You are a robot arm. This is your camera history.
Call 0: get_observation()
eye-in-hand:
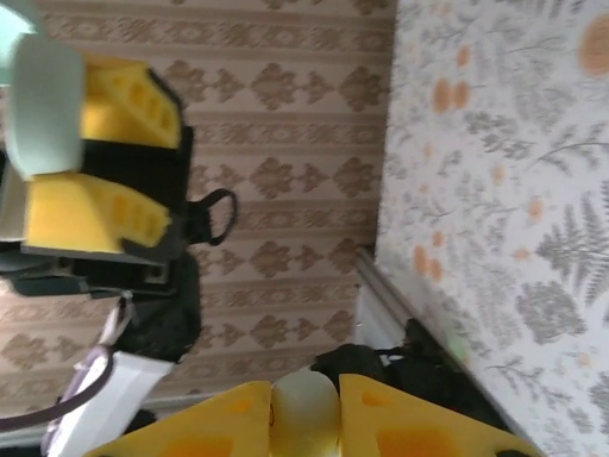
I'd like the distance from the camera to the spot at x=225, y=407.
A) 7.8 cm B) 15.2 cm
A)
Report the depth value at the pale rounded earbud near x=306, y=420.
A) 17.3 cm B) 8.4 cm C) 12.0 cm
B)
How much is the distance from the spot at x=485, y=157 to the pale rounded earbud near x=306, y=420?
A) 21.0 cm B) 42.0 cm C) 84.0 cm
B)
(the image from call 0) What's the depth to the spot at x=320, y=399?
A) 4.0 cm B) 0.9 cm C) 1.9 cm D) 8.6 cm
D)
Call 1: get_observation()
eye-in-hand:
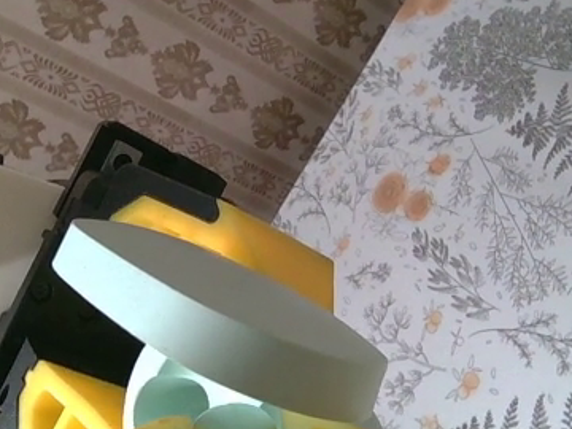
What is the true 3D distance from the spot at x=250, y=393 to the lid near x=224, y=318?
0.9 cm
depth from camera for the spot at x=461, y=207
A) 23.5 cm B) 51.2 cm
B)
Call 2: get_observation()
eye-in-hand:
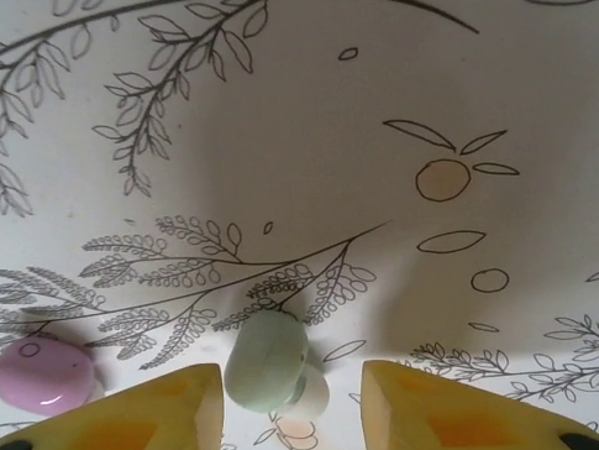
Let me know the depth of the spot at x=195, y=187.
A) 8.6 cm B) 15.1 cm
A)
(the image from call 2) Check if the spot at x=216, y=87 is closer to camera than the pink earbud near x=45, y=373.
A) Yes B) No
A)
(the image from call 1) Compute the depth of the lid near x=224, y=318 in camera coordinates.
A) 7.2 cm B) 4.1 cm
A)
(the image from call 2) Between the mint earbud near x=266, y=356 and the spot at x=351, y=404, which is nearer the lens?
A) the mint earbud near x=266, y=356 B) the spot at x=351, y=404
A)
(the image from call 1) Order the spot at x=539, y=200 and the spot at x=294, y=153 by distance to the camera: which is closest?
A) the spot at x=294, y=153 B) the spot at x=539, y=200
B)
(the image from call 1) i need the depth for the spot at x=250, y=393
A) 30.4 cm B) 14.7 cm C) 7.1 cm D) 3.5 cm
C)
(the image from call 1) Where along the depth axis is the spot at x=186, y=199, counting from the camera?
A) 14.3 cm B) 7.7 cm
A)
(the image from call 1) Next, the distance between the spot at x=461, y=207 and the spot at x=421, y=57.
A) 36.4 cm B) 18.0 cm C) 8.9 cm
B)
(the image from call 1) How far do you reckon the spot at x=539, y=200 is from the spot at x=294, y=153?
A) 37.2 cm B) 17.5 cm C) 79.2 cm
A)
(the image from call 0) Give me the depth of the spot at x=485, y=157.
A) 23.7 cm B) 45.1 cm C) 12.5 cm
B)
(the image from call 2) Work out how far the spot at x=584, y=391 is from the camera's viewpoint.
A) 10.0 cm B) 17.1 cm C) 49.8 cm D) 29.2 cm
A)
